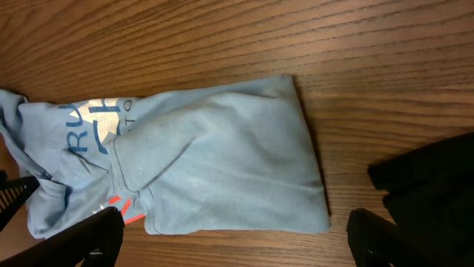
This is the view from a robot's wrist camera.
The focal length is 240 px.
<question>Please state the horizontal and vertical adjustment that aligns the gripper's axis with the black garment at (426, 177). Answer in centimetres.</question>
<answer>It's 15.4 centimetres to the right and 4.2 centimetres down in the gripper's frame.</answer>
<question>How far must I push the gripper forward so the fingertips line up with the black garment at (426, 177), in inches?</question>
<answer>3.5 inches forward.</answer>
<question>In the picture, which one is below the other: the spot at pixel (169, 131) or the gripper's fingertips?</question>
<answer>In the picture, the gripper's fingertips are below the spot at pixel (169, 131).</answer>
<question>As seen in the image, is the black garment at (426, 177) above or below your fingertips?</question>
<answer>The black garment at (426, 177) appears above the fingertips in the image.</answer>
